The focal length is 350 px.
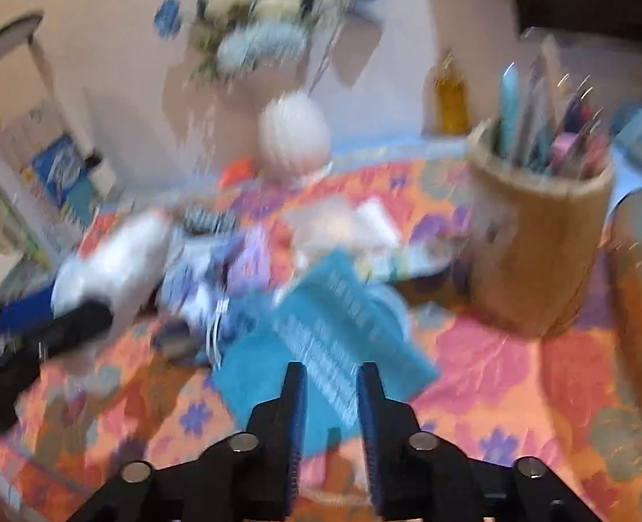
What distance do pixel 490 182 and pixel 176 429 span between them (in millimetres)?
273

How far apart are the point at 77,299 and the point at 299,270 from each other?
0.219m

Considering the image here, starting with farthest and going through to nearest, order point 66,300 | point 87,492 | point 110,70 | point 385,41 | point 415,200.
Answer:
point 110,70, point 385,41, point 415,200, point 87,492, point 66,300

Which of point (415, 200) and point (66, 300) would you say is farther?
point (415, 200)

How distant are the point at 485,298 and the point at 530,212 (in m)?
0.084

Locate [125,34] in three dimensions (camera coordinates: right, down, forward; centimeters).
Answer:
(-33.0, -39.0, 44.2)

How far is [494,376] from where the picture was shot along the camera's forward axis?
0.202 meters

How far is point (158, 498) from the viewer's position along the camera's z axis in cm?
6.0

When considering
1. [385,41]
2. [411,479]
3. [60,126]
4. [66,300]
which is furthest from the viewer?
[60,126]

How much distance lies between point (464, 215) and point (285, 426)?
300 mm

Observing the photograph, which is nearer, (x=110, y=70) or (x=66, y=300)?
(x=66, y=300)

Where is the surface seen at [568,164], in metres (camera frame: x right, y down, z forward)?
(0.127, -0.052, 0.146)

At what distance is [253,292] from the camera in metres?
0.304

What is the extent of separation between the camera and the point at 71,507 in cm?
18.9

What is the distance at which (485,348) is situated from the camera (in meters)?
0.219

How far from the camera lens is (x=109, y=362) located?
311 millimetres

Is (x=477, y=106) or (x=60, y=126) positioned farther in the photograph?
(x=60, y=126)

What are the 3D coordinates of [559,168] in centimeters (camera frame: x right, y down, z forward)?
(12.2, -5.0, 14.9)

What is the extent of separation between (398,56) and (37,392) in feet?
2.120

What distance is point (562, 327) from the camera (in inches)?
8.02

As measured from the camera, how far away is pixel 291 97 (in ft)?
1.324

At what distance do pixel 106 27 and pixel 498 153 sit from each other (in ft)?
2.092

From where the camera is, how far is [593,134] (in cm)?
14.5
